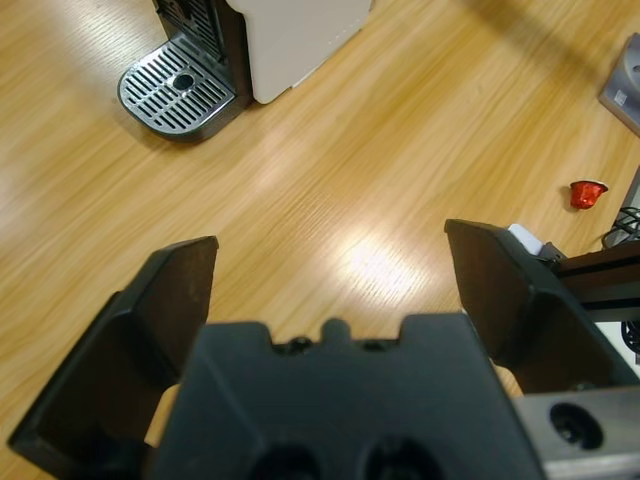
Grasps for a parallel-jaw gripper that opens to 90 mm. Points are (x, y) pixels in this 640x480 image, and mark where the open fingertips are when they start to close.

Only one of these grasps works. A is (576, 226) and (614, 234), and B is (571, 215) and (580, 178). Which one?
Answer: B

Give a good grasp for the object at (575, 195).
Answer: [[566, 176], [588, 218]]

